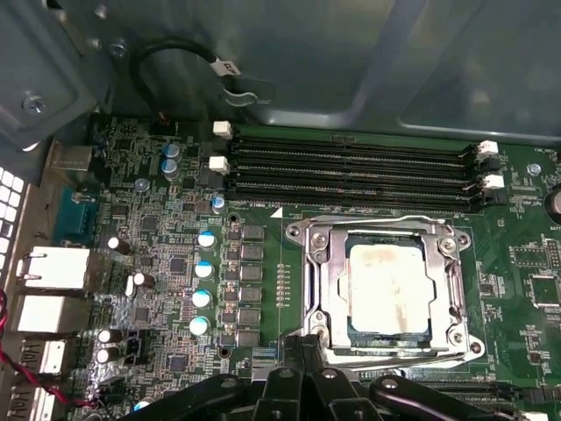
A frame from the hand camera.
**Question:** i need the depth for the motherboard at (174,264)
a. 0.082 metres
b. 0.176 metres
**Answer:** b. 0.176 metres

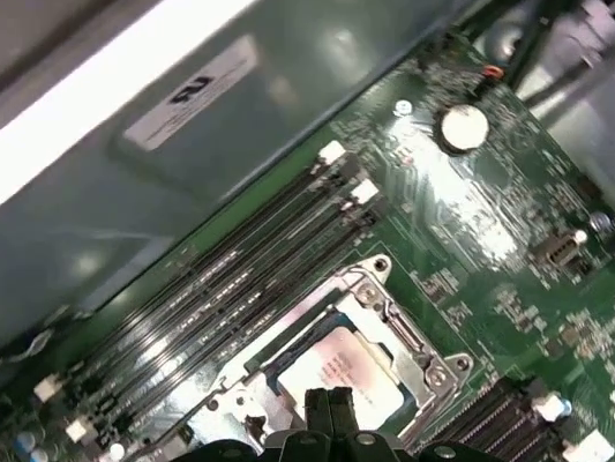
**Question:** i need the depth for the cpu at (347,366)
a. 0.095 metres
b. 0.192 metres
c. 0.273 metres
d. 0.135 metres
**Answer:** b. 0.192 metres

